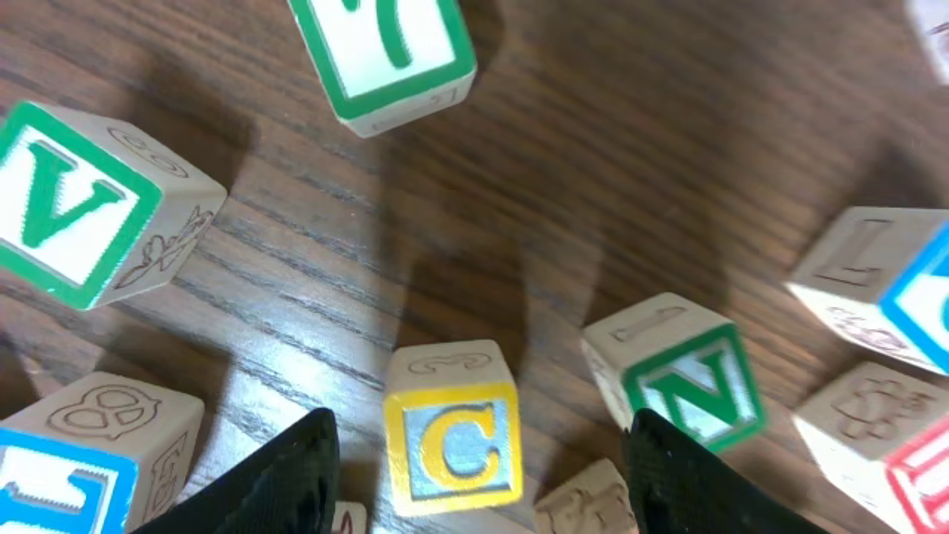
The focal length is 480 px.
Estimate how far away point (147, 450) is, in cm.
10.4
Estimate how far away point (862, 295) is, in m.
0.116
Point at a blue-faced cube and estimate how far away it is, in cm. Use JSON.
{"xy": [871, 275], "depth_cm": 11.7}
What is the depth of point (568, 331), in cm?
13.7
